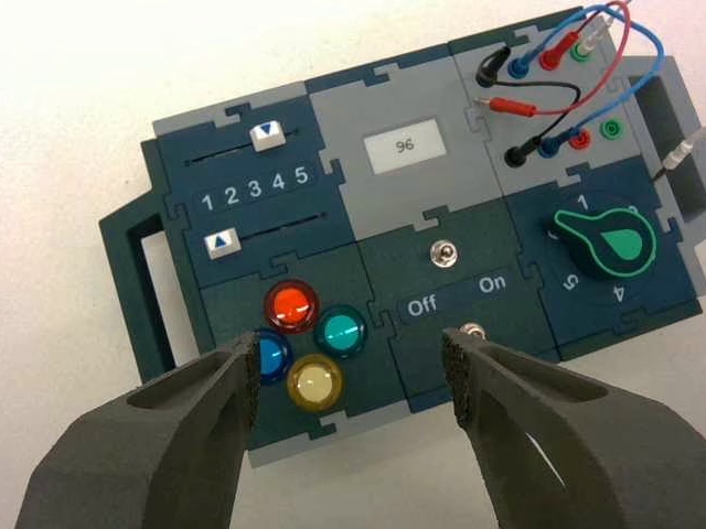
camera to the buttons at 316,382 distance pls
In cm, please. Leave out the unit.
27.6

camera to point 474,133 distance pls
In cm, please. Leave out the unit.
31.6

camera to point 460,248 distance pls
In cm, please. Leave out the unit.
30.5

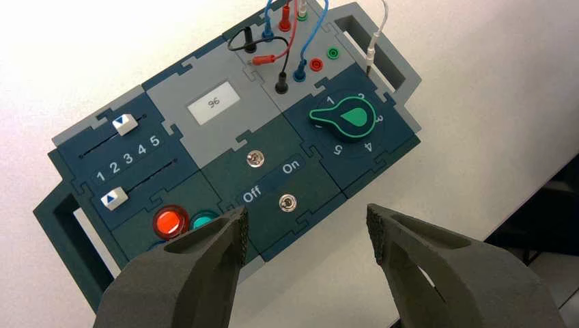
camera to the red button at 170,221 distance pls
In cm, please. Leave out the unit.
27.0

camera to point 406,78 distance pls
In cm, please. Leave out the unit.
32.0

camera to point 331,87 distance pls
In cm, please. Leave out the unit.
31.3

